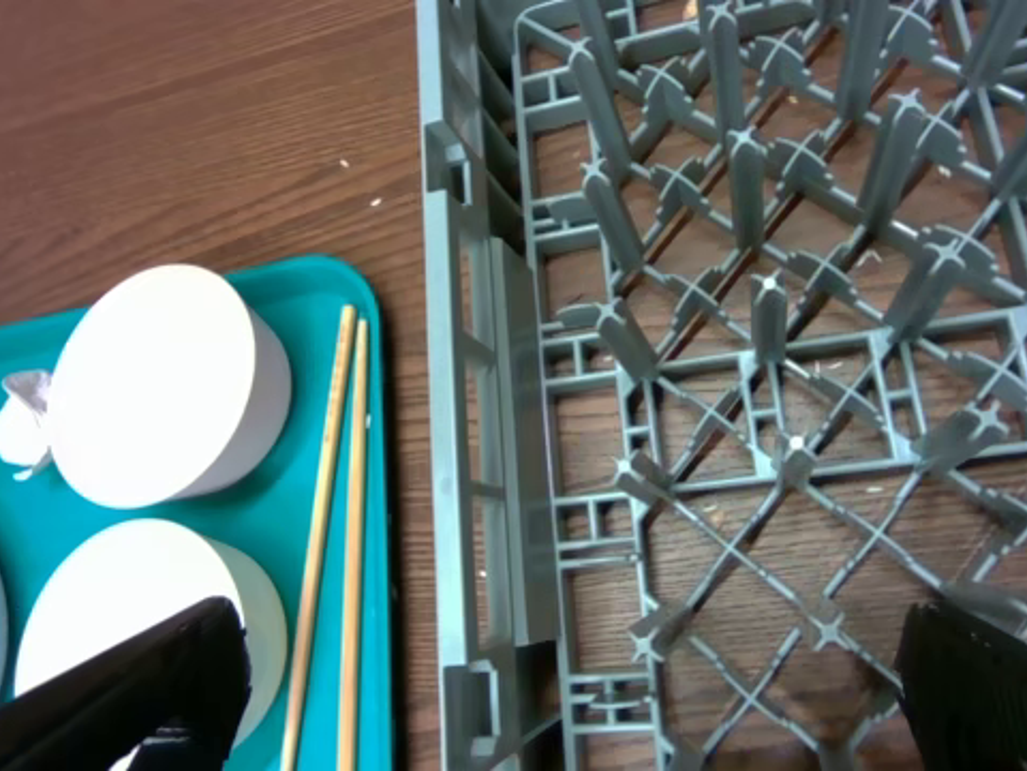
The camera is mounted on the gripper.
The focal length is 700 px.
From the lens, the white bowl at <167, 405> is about 350 mm away.
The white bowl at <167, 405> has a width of 118 mm.
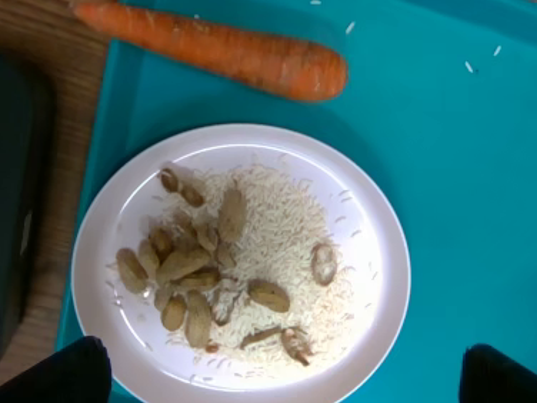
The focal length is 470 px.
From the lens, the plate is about 289 mm away.
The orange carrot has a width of 21 mm.
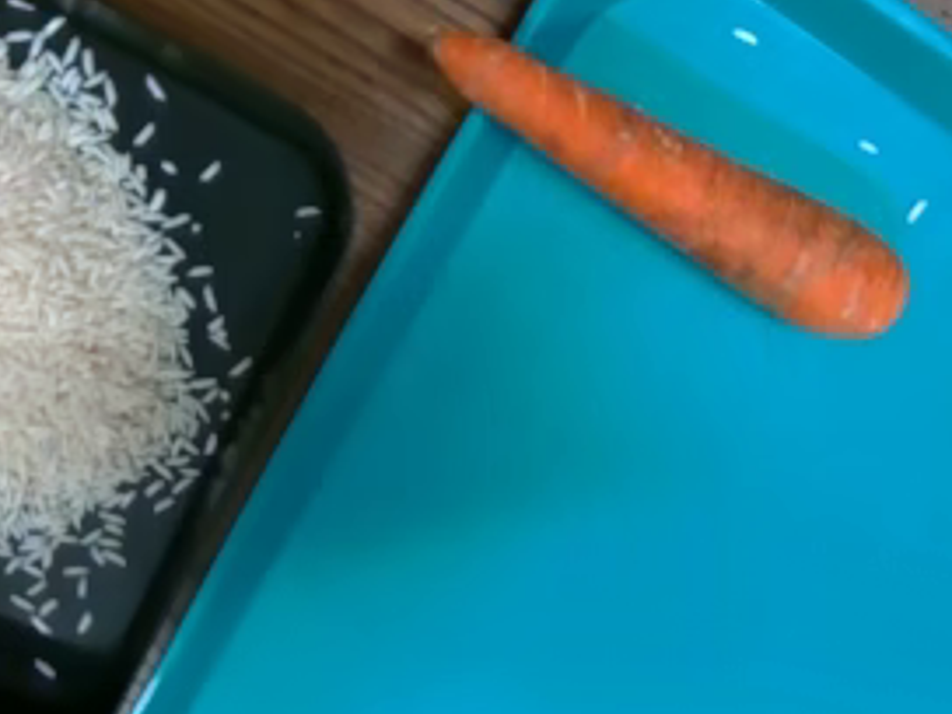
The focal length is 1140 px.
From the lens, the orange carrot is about 270 mm away.
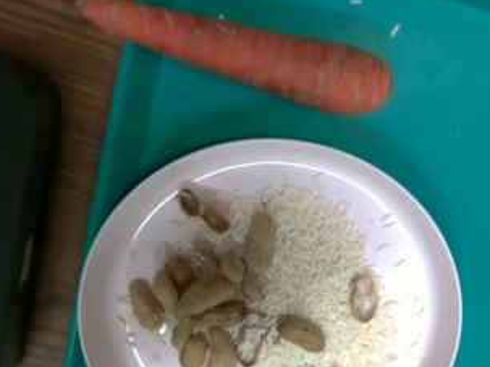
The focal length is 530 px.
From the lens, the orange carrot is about 217 mm away.
